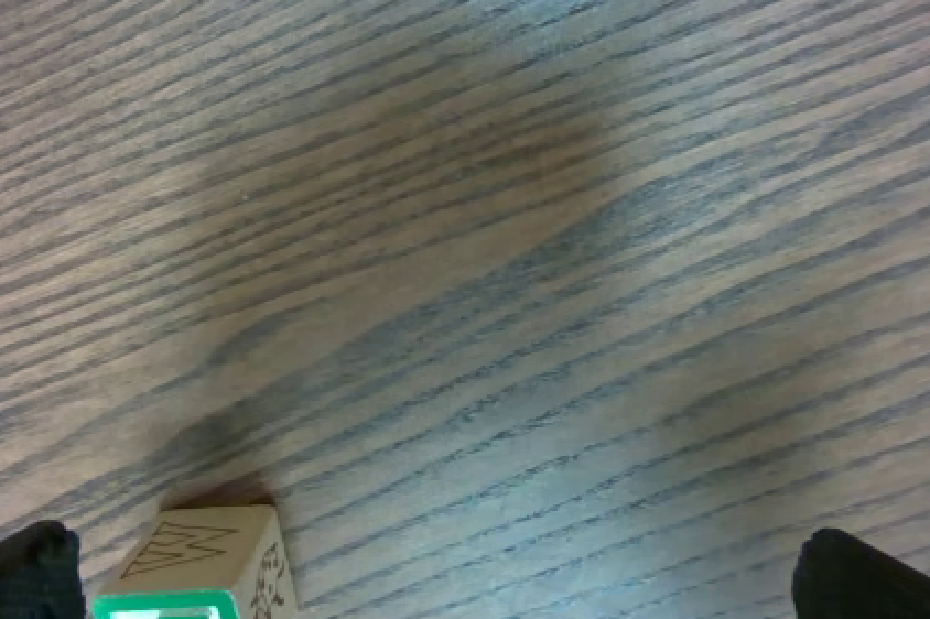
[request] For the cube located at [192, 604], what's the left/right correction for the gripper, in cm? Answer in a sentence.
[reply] Compared with the fingertips, the cube located at [192, 604] sits off to the side by 5.2 cm to the left.
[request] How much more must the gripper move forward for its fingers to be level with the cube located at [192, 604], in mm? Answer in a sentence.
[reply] Depth-wise, along the approach, the cube located at [192, 604] lies in front of the fingers by 31 mm.
